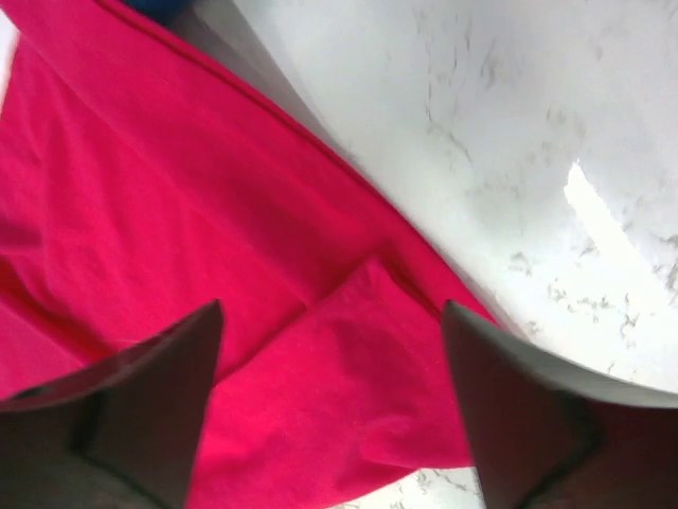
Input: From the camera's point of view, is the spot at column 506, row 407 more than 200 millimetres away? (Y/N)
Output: N
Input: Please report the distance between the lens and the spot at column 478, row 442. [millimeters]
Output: 115
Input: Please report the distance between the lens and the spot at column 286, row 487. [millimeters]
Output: 272
